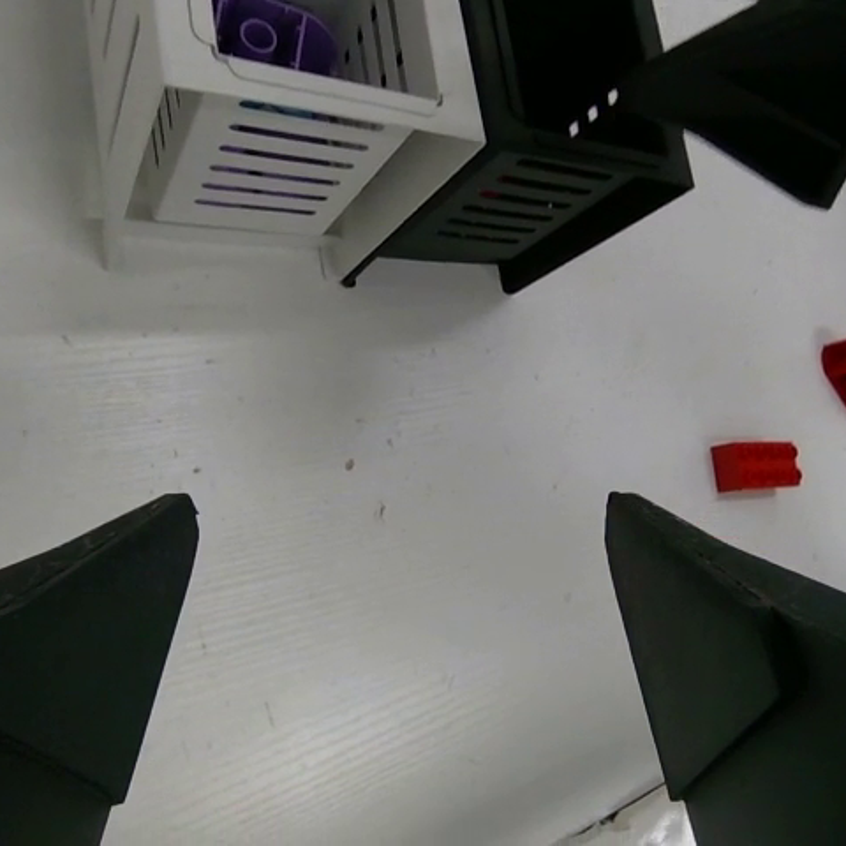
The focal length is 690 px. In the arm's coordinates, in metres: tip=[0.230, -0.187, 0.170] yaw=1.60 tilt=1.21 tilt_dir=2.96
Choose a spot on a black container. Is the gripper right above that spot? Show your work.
Black container: pixel (571, 168)
Where the gripper would land: (219, 562)
Gap right in the picture ≈ 0.100 m
Gap up in the picture ≈ 0.149 m
Picture right, in the arm's axes = (cos(yaw), sin(yaw)) = (cos(1.60), sin(1.60)) = (-0.029, 1.000)
Picture up, in the arm's axes = (-sin(yaw), cos(yaw)) = (-1.000, -0.029)
Move = gap right × picture right + gap up × picture up = 0.100 × (-0.029, 1.000) + 0.149 × (-1.000, -0.029) = (-0.152, 0.096) m
Goal = tip + move = (0.230, -0.187) + (-0.152, 0.096) = (0.078, -0.091) m
Distance to move = √((-0.152)² + 0.096²) = 0.180 m
Lined up (within 0.02 m)? 0.180 ≥ 0.02, so no
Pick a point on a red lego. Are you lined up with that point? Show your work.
Red lego: pixel (760, 466)
Where the gripper would land: (219, 562)
Gap right in the picture ≈ 0.340 m
Gap up in the picture ≈ 0.071 m
Picture right, in the arm's axes = (cos(yaw), sin(yaw)) = (cos(1.60), sin(1.60)) = (-0.029, 1.000)
Picture up, in the arm's axes = (-sin(yaw), cos(yaw)) = (-1.000, -0.029)
Move = gap right × picture right + gap up × picture up = 0.340 × (-0.029, 1.000) + 0.071 × (-1.000, -0.029) = (-0.081, 0.338) m
Goal = tip + move = (0.230, -0.187) + (-0.081, 0.338) = (0.149, 0.151) m
Distance to move = √((-0.081)² + 0.338²) = 0.348 m
Lined up (within 0.02 m)? 0.348 ≥ 0.02, so no
